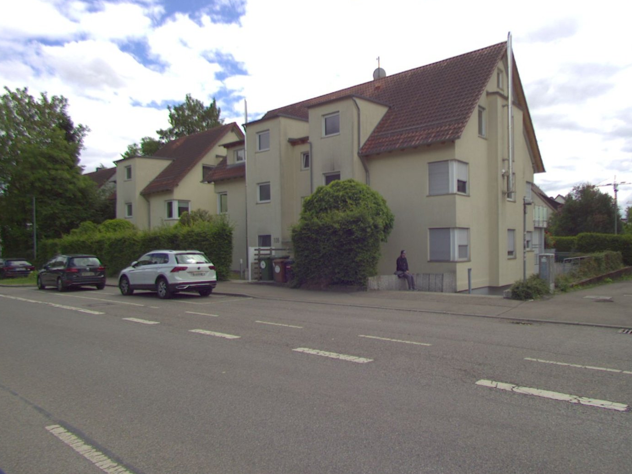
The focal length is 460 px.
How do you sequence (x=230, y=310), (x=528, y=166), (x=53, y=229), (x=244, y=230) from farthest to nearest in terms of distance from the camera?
(x=53, y=229) > (x=244, y=230) > (x=528, y=166) > (x=230, y=310)

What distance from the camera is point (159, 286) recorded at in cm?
1619

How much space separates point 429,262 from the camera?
765 inches

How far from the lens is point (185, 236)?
23.3 meters

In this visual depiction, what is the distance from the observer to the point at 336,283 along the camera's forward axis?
16.5m

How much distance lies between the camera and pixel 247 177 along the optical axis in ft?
92.7

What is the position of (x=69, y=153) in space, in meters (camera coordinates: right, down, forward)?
(-21.15, -7.01, 41.79)

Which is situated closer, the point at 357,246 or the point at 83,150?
the point at 357,246

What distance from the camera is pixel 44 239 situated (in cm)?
3784

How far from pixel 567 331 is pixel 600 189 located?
46.1 meters

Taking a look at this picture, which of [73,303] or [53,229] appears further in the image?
[53,229]

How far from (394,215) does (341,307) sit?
6824mm

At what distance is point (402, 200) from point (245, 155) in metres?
10.3

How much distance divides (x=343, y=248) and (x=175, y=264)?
567 centimetres

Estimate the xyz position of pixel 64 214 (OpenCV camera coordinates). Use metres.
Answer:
(-20.49, -1.73, 39.69)

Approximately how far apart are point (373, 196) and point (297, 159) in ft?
27.4

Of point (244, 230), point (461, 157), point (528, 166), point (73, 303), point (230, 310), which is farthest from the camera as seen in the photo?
point (244, 230)

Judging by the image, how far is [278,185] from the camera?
80.9 ft

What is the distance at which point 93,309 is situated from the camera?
13647 mm

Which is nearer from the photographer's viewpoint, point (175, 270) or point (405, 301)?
point (405, 301)

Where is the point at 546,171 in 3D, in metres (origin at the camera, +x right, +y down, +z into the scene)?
(13.66, -3.77, 26.12)

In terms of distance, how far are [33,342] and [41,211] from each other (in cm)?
3535

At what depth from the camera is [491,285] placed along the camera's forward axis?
20887 mm
